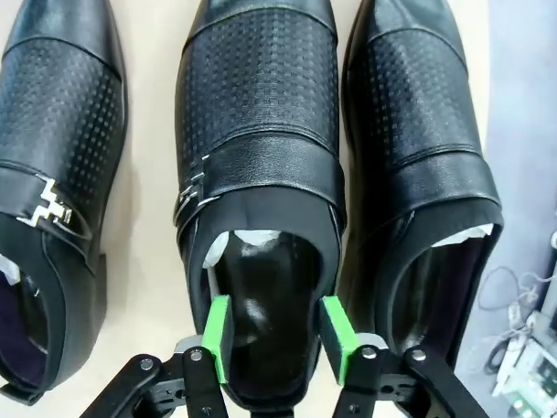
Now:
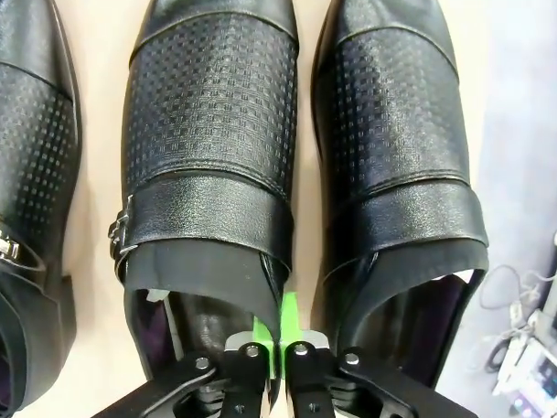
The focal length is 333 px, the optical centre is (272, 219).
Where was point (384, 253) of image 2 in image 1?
[420, 211]
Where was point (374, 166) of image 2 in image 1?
[407, 141]
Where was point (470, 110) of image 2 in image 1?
[477, 103]
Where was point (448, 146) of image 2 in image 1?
[465, 126]
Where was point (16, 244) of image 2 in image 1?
[69, 209]
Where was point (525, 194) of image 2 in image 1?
[522, 196]
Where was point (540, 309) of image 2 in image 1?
[539, 310]
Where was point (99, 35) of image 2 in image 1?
[147, 23]
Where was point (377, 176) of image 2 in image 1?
[409, 148]
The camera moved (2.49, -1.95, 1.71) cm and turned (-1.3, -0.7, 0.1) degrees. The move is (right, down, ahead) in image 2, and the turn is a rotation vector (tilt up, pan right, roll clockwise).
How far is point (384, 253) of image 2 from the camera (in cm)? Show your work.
Same point in image 1: (420, 211)
Lens distortion: too large to triangulate
Depth by eye ≈ 11.9 cm
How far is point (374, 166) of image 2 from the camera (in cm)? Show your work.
Same point in image 1: (407, 141)
Lens distortion: too large to triangulate
Depth by eye ≈ 12.9 cm
